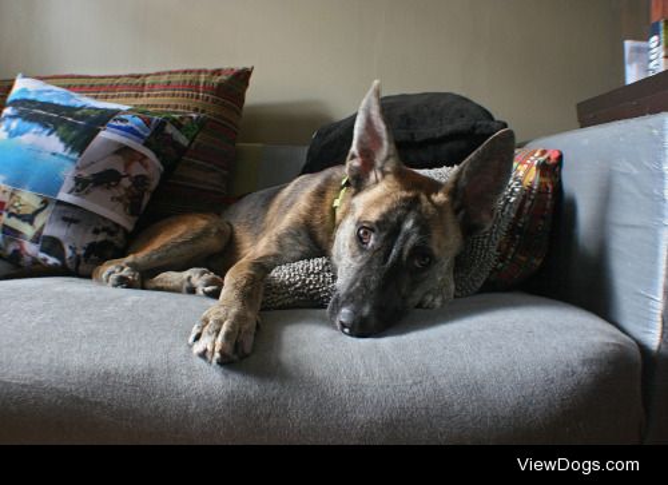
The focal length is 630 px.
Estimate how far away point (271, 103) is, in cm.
156.0
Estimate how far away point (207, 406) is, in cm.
71.9
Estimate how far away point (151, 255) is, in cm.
108.7
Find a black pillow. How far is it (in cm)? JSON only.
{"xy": [414, 132], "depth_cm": 123.4}
